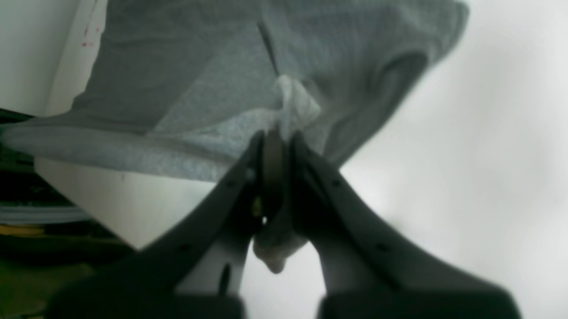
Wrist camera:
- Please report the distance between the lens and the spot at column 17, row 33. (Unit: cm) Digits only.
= 61.7
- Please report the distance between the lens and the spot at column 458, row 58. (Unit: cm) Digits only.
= 18.2
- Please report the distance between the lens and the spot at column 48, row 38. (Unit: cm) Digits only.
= 65.7
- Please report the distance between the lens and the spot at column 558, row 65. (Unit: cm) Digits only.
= 15.2
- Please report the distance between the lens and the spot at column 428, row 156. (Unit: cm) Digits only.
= 18.2
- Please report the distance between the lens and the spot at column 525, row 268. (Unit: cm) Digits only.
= 14.4
